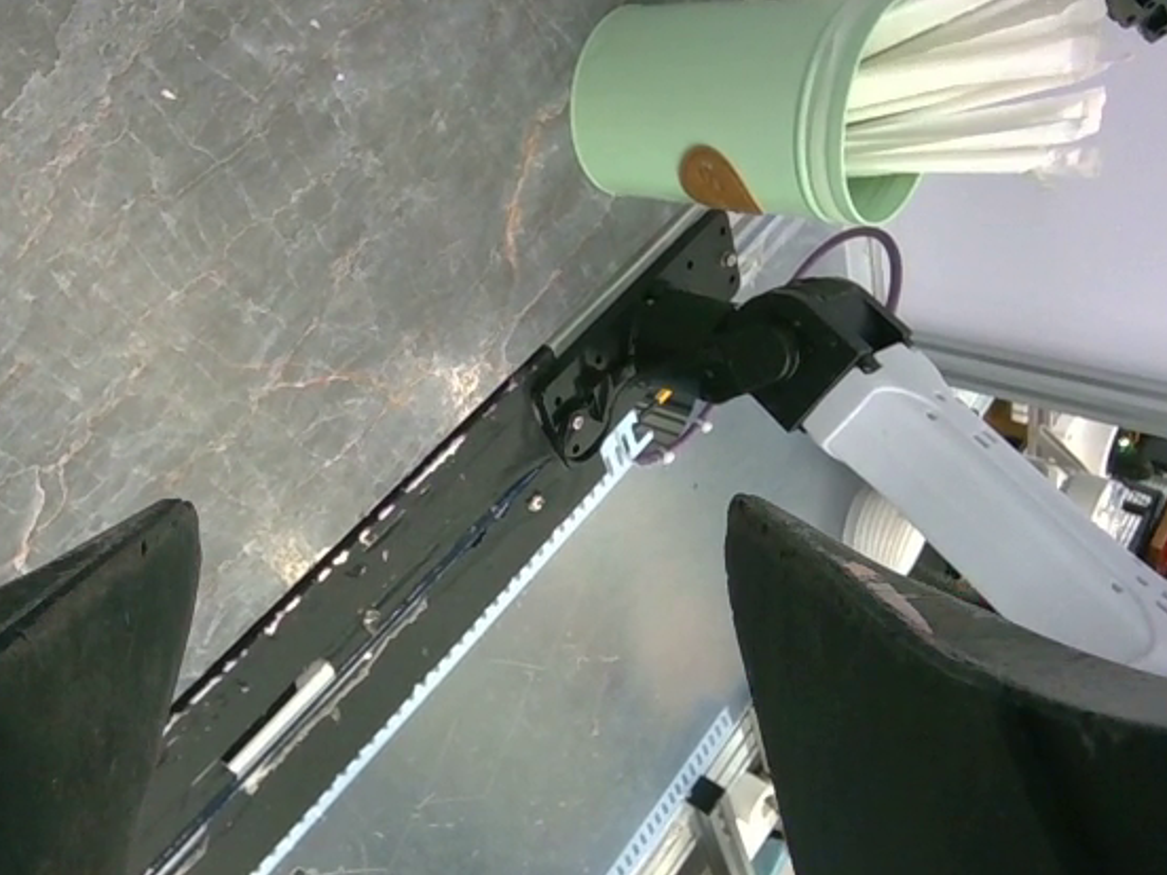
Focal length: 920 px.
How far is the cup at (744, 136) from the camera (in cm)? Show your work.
Real size ≈ 10.0 cm
Edge pixels: (737, 3), (748, 210)
Apparent size = √((748 − 737)² + (210 − 3)²) = 207 px
Depth = focal length × real size / apparent size = 920 × 10.0 / 207 = 44.4 cm
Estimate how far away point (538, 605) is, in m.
0.589
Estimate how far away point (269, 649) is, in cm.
45.0
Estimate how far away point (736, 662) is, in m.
0.824
